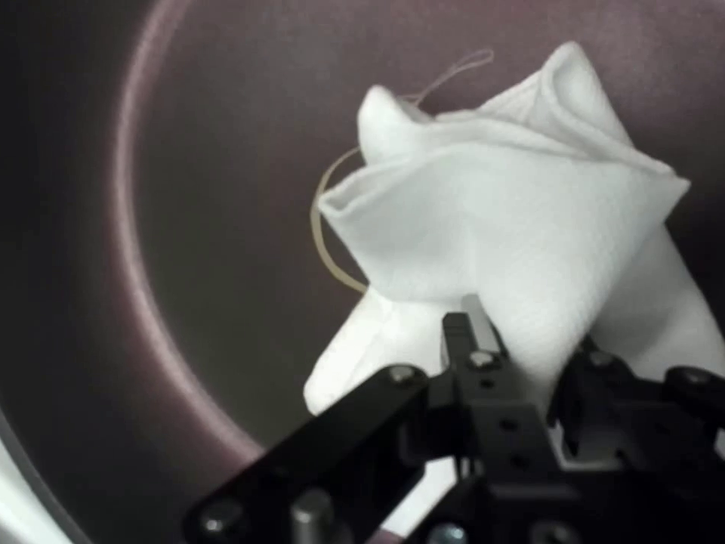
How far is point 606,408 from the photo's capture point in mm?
105

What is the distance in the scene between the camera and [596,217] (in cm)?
12.8

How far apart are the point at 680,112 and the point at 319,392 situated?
5.68 inches

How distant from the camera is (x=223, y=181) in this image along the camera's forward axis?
0.221 metres

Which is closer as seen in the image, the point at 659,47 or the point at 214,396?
the point at 659,47

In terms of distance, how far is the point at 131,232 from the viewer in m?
0.241

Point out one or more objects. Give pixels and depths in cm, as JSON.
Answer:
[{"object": "folded white cloth towel", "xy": [523, 211], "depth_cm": 13.8}]

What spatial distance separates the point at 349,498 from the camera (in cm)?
10.1

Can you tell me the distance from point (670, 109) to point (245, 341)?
17.5 cm

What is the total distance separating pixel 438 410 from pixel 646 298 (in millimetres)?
75

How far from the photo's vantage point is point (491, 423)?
0.322ft

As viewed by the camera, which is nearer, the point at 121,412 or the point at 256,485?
the point at 256,485

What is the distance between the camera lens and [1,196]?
22.8 centimetres

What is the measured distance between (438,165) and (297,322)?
0.099 meters

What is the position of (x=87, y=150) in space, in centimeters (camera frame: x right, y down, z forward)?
(-11.2, -5.0, 23.7)

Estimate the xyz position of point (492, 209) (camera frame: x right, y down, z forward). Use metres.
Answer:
(0.034, -0.016, 0.144)

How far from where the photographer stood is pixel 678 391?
115mm

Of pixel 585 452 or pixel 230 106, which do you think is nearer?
pixel 585 452
